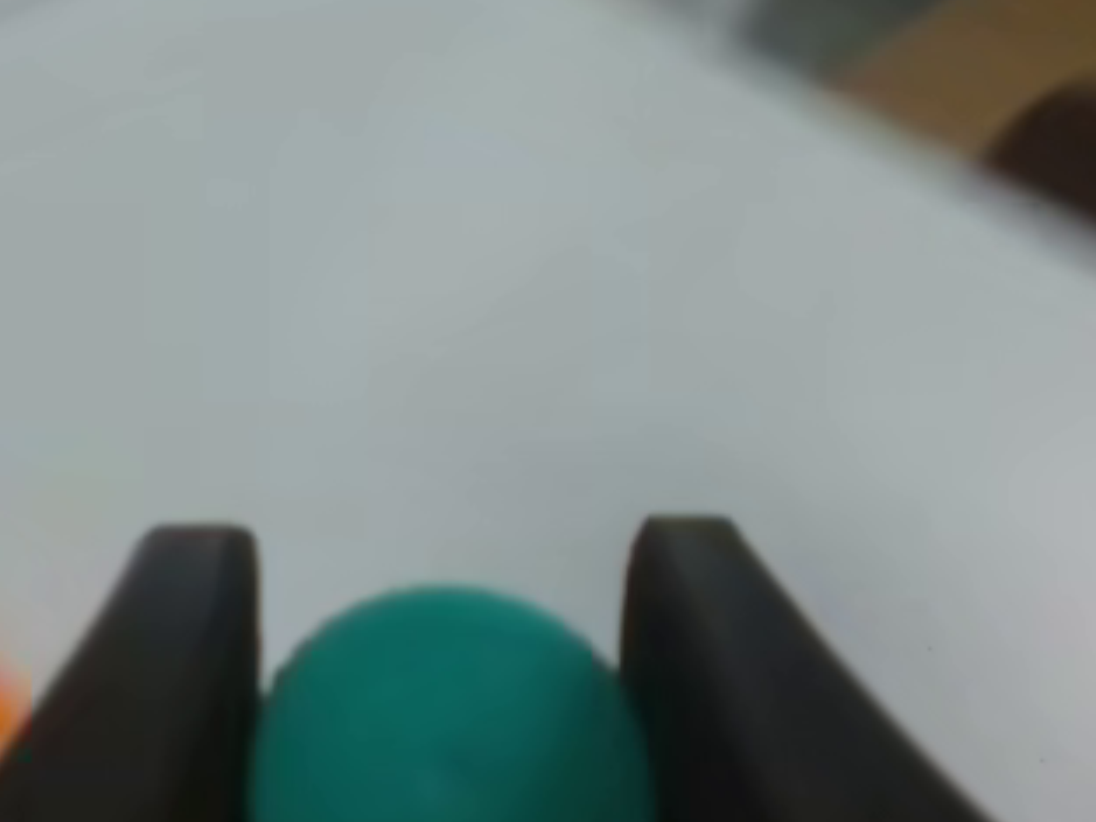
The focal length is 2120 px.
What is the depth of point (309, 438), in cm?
56.5
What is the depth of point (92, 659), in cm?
9.2
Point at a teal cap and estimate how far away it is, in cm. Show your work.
Position in the image: (449, 760)
Edges: (250, 787), (649, 787)
Span in the image = 649 − 250 = 399 px
True span ≈ 1.8 cm
Depth = focal length × true span / span in the image = 2120 × 1.8 / 399 = 9.6 cm
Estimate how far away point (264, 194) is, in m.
0.647
